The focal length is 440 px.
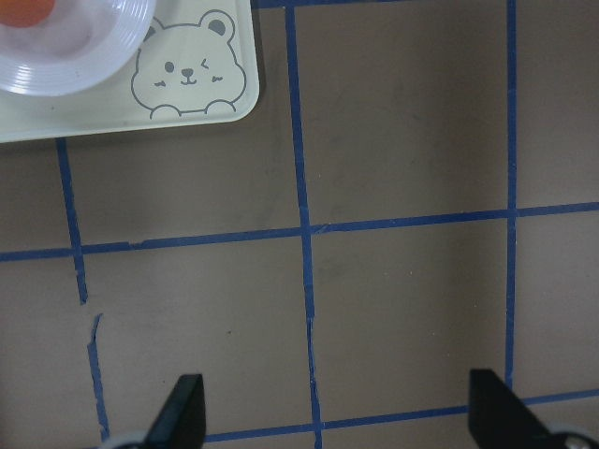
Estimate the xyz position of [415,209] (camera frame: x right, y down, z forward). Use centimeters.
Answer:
(12.8, -1.7, 48.9)

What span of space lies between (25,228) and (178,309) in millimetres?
178

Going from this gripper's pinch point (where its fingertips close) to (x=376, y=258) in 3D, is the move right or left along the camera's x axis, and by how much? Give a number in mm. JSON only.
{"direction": "right", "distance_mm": 74}

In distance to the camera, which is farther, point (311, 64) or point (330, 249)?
point (330, 249)

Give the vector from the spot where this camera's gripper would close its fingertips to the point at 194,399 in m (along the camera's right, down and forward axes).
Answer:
(-0.044, -0.004, -0.027)

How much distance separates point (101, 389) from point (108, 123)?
0.294 metres

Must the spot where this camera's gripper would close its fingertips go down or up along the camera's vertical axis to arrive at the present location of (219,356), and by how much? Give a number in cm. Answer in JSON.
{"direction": "down", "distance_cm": 9.3}

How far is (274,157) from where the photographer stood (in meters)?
0.467

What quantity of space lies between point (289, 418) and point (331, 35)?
1.429ft

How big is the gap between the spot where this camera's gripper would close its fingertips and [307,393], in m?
0.382

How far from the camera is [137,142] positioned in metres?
0.451

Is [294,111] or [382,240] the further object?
[382,240]

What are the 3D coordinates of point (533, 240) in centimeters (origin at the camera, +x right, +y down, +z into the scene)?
(27.0, 1.9, 50.7)

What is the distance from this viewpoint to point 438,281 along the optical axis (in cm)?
50.5

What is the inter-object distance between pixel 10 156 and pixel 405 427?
53.9 cm

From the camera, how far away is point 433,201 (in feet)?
1.606

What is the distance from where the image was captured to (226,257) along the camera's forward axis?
1.569 ft

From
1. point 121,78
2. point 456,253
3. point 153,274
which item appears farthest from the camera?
point 456,253

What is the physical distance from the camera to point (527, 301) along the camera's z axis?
1.701 ft

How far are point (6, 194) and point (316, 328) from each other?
36.1cm

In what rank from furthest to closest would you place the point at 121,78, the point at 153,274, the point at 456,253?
the point at 456,253, the point at 153,274, the point at 121,78

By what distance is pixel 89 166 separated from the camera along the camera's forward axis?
0.451 m

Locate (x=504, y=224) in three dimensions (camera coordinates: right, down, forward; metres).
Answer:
(0.233, -0.001, 0.500)

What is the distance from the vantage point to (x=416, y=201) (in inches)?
19.21

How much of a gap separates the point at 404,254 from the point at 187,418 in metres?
0.401

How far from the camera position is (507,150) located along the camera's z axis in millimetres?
486

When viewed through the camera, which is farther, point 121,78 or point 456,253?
point 456,253
